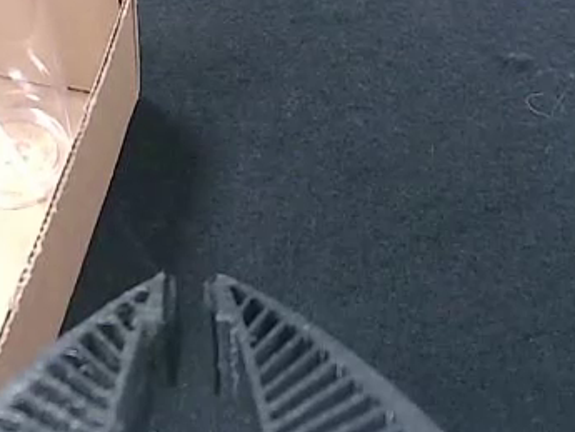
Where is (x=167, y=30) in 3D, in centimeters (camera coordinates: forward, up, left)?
(30.9, 7.7, 5.0)

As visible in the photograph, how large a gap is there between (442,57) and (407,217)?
0.084 metres

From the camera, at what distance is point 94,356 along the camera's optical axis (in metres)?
0.115

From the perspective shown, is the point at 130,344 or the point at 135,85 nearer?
the point at 130,344

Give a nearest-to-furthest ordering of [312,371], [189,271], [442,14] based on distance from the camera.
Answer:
[312,371] → [189,271] → [442,14]

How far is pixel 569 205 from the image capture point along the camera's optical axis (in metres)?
0.284

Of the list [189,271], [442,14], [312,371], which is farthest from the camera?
[442,14]

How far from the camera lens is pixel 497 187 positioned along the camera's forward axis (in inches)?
11.23

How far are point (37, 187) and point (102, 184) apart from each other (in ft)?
0.076

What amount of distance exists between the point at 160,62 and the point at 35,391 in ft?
0.702

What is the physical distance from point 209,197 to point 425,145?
87mm

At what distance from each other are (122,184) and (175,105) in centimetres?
4.1

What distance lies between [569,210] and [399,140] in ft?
0.215

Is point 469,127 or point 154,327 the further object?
point 469,127

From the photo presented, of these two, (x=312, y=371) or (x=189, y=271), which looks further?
(x=189, y=271)

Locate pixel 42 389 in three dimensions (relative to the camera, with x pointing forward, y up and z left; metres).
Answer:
(0.106, -0.024, 0.034)

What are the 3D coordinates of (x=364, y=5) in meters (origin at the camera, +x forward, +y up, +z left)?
(0.331, 0.092, -0.034)

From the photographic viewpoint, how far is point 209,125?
0.286m

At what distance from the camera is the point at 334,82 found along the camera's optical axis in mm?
305

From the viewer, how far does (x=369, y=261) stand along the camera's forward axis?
0.866 feet

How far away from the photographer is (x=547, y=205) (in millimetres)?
283

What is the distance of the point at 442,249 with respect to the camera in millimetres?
269

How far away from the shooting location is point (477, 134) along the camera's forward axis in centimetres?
29.8
